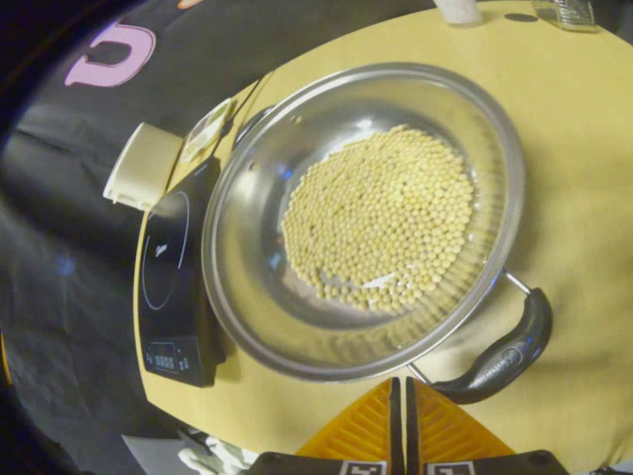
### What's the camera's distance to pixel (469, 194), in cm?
19.4cm

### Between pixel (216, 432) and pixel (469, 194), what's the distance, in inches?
20.6in

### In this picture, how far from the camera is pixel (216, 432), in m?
0.351m

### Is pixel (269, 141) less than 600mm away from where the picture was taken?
yes

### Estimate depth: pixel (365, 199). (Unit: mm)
253mm

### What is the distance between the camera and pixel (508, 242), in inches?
4.7in

